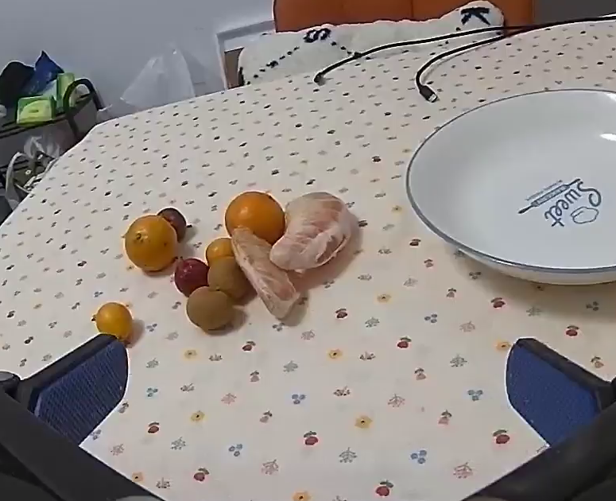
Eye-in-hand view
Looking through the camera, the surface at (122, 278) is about 43.0 cm away.
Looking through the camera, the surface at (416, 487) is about 24.0 cm away.
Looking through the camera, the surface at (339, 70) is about 67.3 cm away.
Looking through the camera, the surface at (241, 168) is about 52.6 cm away.
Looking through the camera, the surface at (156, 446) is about 29.4 cm away.
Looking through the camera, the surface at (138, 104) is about 176.4 cm away.
